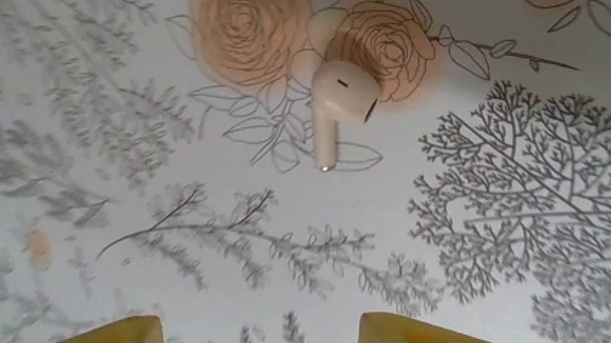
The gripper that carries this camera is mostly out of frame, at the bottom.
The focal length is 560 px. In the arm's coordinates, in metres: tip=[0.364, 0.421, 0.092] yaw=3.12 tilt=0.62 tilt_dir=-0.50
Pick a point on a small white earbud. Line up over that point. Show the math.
Small white earbud: pixel (338, 106)
Going straight down, the gripper lands at: (396, 218)
Offset right in the image ≈ -0.012 m
Offset up in the image ≈ 0.033 m
Image right, in the arm's axes = (cos(yaw), sin(yaw)) = (cos(3.12), sin(3.12)) = (-1.000, 0.022)
Image up, in the arm's axes = (-sin(yaw), cos(yaw)) = (-0.022, -1.000)
Move = offset right · image right + offset up · image up = -0.012 · (-1.000, 0.022) + 0.033 · (-0.022, -1.000) = (0.011, -0.033) m
New position = tip + move = (0.364, 0.421) + (0.011, -0.033) = (0.375, 0.388) m
Distance to move = √(0.011² + (-0.033)²) = 0.035 m
Lined up to begin with (within 0.02 m)? 0.035 ≥ 0.02, so no
